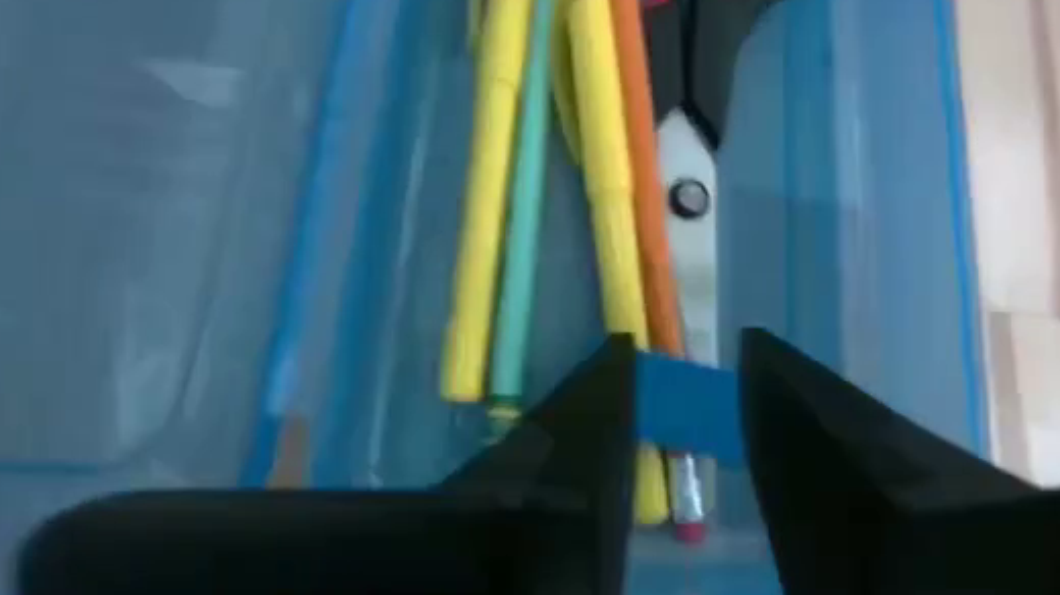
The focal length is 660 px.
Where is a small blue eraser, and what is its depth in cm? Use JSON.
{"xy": [679, 396], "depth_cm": 15.2}
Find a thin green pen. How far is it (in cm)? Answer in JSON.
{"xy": [539, 96], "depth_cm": 16.4}
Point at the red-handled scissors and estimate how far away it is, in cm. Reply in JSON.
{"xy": [706, 13], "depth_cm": 18.1}
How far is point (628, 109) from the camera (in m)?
0.16
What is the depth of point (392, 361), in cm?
14.6
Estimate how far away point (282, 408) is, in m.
0.14
